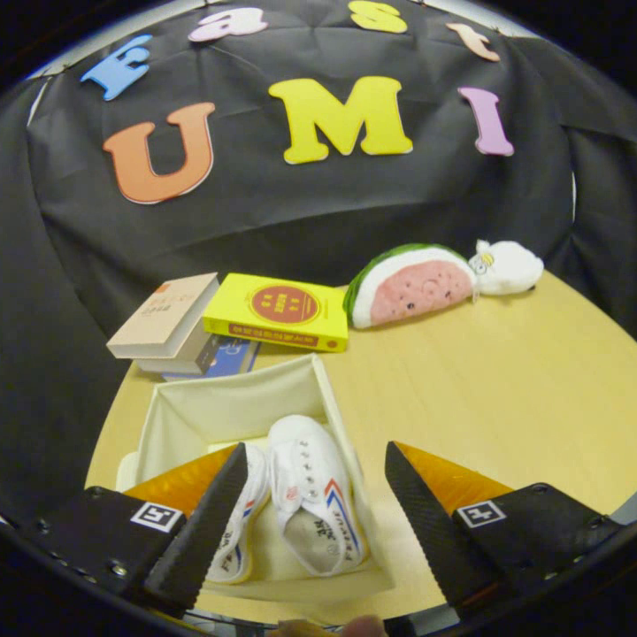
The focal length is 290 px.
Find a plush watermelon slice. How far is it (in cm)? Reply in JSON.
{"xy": [418, 280], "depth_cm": 51.3}
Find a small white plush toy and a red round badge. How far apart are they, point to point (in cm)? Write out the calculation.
Small white plush toy: pixel (504, 264), depth ~ 53.7 cm
Red round badge: pixel (284, 303), depth ~ 54.6 cm
Gap in the image plane ~ 49.9 cm
Depth gap = 54.6 - 53.7 = 0.9 cm
Distance = sqrt(gap in the image plane**2 + depth gap**2) = sqrt(49.9**2 + 0.9**2) = 49.9 cm
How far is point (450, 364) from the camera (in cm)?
45.8
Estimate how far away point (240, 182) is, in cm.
62.7
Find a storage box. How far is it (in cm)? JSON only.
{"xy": [213, 412], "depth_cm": 30.3}
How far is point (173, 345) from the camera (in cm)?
45.1
